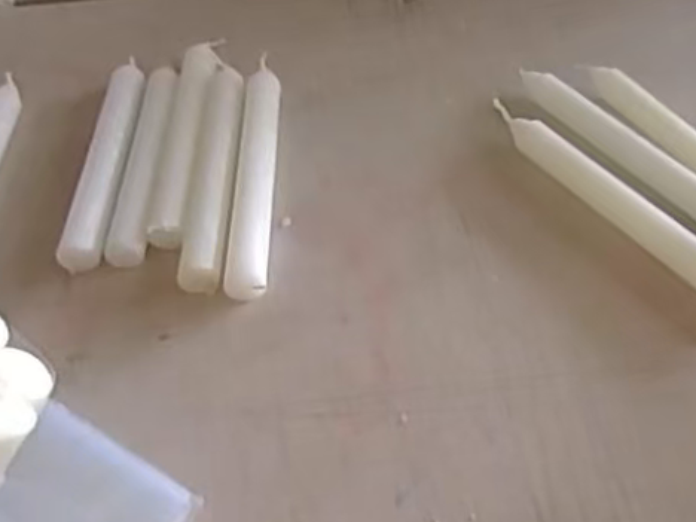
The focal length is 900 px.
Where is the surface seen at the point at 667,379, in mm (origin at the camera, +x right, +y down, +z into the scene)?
(160, 59, 440)

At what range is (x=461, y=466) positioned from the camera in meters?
0.432

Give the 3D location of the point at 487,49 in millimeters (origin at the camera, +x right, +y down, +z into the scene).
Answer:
(105, -159, 659)

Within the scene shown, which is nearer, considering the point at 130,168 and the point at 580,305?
the point at 580,305

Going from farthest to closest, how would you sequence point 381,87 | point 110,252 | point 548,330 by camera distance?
point 381,87
point 110,252
point 548,330

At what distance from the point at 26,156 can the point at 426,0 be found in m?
0.323

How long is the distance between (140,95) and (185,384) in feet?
0.809

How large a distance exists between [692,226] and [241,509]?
27.9 cm

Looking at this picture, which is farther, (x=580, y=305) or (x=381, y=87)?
(x=381, y=87)

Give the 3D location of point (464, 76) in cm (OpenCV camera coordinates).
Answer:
(8.4, -13.1, 62.6)

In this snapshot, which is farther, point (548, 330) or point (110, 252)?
point (110, 252)

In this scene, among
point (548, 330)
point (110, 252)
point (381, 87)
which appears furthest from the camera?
point (381, 87)

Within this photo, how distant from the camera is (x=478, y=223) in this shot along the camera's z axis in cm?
53.6

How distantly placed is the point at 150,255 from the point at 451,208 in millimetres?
180

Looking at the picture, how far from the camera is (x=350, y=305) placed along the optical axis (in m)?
0.509

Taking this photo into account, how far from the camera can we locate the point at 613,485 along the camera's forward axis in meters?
0.415

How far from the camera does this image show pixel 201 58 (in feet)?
2.221

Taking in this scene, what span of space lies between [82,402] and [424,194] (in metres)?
0.221

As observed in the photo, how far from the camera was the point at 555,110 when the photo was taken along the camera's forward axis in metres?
0.571

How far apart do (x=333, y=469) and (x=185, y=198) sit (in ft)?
0.669

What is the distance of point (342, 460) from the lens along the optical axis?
44.4 centimetres

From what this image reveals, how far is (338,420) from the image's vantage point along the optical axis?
460 mm

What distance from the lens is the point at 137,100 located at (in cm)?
64.5
